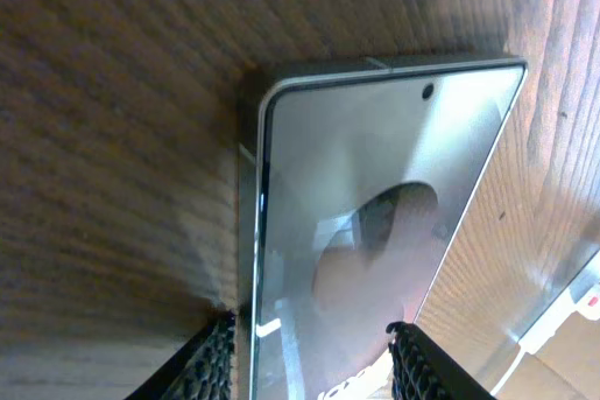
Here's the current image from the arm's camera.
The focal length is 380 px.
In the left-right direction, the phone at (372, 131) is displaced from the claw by 1.1 centimetres right.
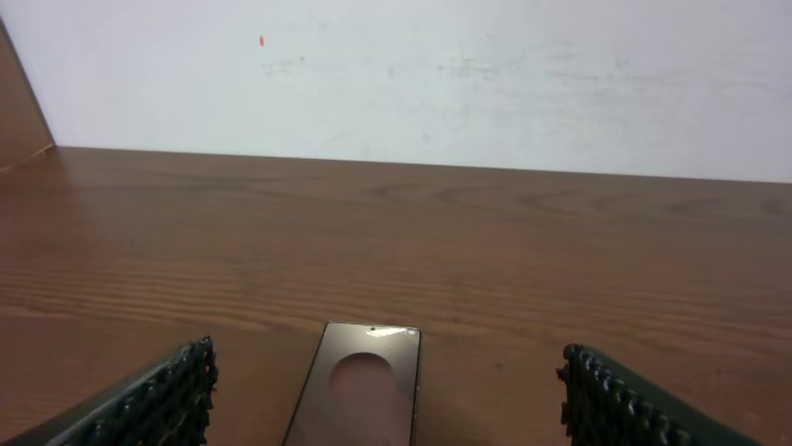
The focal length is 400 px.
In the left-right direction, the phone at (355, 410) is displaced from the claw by 2.7 centimetres left.
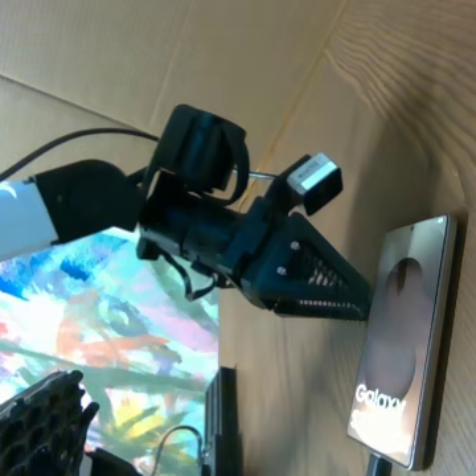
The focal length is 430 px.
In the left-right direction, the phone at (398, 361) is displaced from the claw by 7.9 centimetres right.
